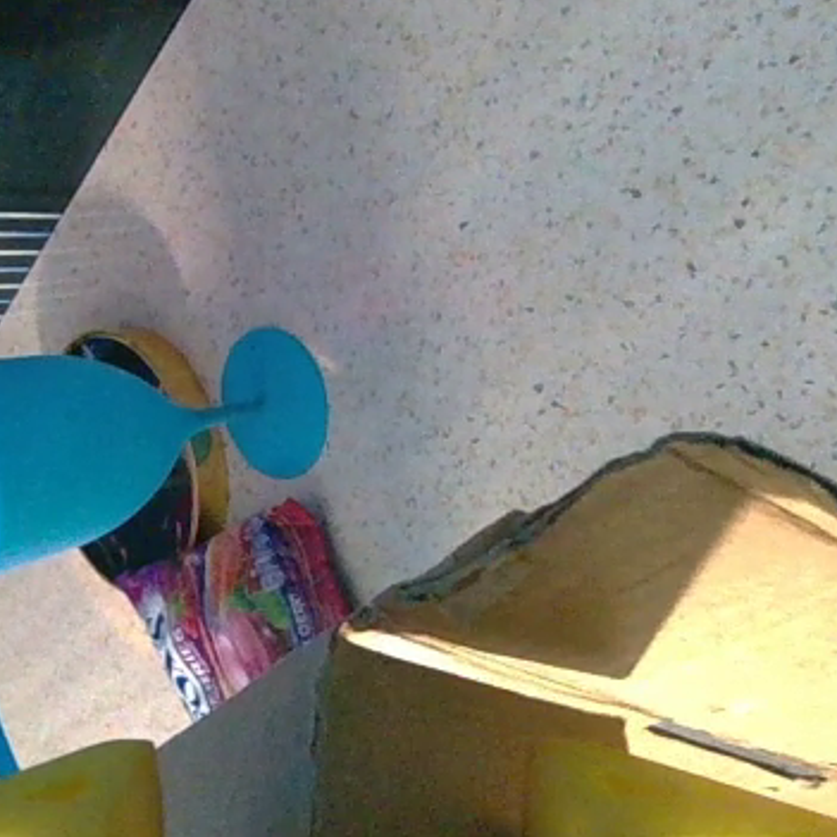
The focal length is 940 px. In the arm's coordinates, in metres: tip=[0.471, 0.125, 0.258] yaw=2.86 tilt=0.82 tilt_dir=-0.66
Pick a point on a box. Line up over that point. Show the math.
Box: pixel (709, 611)
Spot straight below the gripper: (341, 787)
Gap right in the picture ≈ 0.019 m
Gap up in the picture ≈ 0.012 m
Picture right, in the arm's axes = (cos(yaw), sin(yaw)) = (cos(2.86), sin(2.86)) = (-0.961, 0.278)
Picture up, in the arm's axes = (-sin(yaw), cos(yaw)) = (-0.278, -0.961)
Move = gap right × picture right + gap up × picture up = 0.019 × (-0.961, 0.278) + 0.012 × (-0.278, -0.961) = (-0.022, -0.006) m
Target = tip + move = (0.471, 0.125) + (-0.022, -0.006) = (0.449, 0.119) m
Distance to move = √((-0.022)² + (-0.006)²) = 0.023 m
Already lined up (within 0.02 m)? 0.023 ≥ 0.02, so no
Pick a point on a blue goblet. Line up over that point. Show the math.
Blue goblet: pixel (29, 454)
Spot straight below the gripper: (341, 787)
Gap right in the picture ≈ -0.240 m
Gap up in the picture ≈ -0.013 m, after correcting for the viewing angle (in raw pixels, the point is above the landing spot)
Picture right, in the arm's axes = (cos(yaw), sin(yaw)) = (cos(2.86), sin(2.86)) = (-0.961, 0.278)
Picture up, in the arm's axes = (-sin(yaw), cos(yaw)) = (-0.278, -0.961)
Move = gap right × picture right + gap up × picture up = -0.240 × (-0.961, 0.278) + (-0.013) × (-0.278, -0.961) = (0.234, -0.054) m
Target = tip + move = (0.471, 0.125) + (0.234, -0.054) = (0.705, 0.071) m
Distance to move = √(0.234² + (-0.054)²) = 0.240 m
Already lined up (within 0.02 m)? 0.240 ≥ 0.02, so no
